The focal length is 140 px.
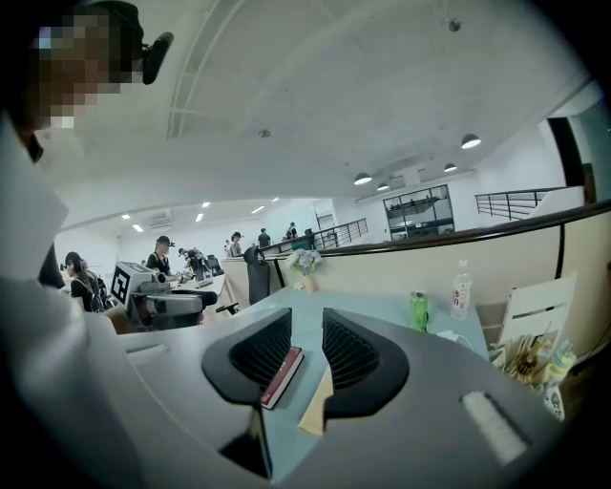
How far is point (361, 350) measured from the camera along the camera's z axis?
62mm

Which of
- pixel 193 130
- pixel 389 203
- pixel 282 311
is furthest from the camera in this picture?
pixel 389 203

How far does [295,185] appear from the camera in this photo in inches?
145.33

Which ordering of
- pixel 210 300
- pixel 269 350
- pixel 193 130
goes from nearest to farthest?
pixel 269 350 < pixel 210 300 < pixel 193 130

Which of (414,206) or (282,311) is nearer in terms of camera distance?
(282,311)

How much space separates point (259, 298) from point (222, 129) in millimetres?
3208

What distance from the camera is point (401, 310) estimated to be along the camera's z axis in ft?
1.71

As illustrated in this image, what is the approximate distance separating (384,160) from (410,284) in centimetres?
564.4

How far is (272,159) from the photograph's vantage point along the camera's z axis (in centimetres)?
317.8

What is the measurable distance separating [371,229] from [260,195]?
603.6 cm

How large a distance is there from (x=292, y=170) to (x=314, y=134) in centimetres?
108.0

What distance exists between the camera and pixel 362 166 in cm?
496.3

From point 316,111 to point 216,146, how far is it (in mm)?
2162

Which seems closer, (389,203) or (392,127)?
(392,127)

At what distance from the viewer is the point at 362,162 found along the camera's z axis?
4.70 m

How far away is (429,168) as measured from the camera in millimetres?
4435

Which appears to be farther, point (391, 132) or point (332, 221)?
point (332, 221)

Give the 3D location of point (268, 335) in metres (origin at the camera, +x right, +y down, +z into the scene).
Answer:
(-0.022, 0.055, 0.070)

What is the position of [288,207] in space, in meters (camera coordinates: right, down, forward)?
(-0.798, -1.283, 6.075)

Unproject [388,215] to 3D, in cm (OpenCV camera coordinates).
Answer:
(400.7, -109.5, 653.5)

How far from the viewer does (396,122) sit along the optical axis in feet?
9.06

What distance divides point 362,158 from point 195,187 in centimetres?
487.2

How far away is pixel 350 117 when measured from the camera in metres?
2.67
